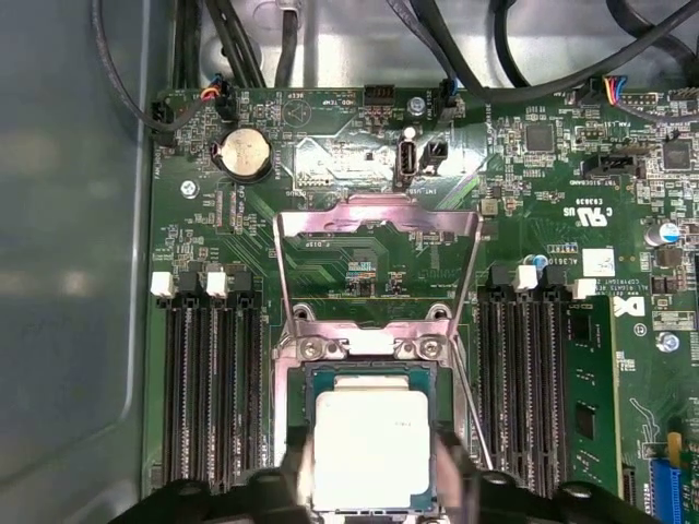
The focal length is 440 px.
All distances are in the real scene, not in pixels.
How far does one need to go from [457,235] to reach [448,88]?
0.058 m

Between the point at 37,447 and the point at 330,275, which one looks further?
the point at 330,275

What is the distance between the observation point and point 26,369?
0.113 m

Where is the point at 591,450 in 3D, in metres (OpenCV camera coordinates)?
(0.086, 0.065, 0.151)

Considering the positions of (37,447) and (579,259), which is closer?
(37,447)

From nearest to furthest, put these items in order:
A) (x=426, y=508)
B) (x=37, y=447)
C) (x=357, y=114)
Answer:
(x=37, y=447) < (x=426, y=508) < (x=357, y=114)

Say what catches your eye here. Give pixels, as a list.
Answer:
- cpu cover (376, 222)
- wire lever (472, 408)

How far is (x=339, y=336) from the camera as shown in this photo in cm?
16.9

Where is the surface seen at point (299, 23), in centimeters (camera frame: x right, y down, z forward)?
(-2.2, -11.4, 20.2)

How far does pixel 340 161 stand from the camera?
18.1 cm

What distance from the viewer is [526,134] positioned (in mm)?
182

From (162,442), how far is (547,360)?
0.154 metres

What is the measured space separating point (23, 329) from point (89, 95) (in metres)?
0.078

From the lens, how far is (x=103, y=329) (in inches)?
5.87

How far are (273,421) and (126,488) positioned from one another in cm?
6.0

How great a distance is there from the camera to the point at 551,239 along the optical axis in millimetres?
178

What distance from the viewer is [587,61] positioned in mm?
199

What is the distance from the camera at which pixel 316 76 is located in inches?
7.85
